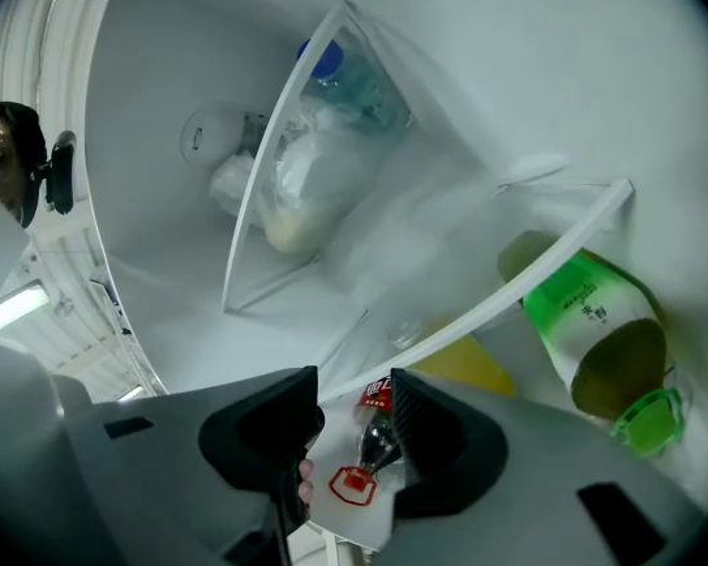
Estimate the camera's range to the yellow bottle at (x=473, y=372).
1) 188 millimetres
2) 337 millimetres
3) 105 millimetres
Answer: 1) 188 millimetres
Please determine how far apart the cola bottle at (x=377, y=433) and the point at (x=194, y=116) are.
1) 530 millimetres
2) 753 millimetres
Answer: 1) 530 millimetres
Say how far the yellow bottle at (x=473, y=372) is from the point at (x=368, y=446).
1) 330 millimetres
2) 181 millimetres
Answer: 2) 181 millimetres
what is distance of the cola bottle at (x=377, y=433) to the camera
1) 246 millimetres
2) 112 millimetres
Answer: 1) 246 millimetres
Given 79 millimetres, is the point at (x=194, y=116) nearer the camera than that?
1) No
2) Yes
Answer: 1) No
